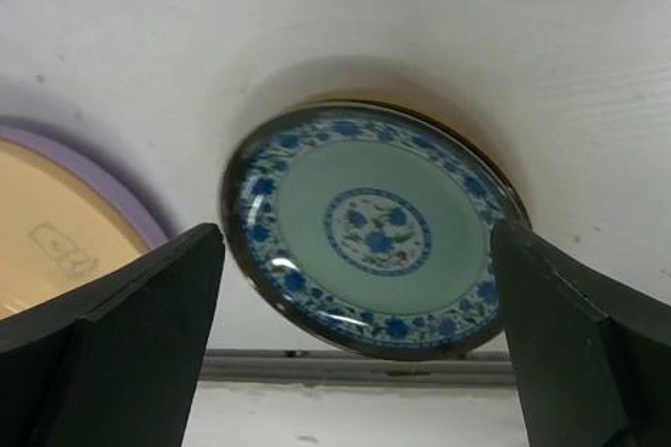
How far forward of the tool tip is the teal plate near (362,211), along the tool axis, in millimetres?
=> About 70 millimetres.
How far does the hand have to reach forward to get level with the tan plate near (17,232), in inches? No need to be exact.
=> Approx. 4 inches.
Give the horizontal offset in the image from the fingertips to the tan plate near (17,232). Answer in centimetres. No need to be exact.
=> 22 centimetres left, approximately.
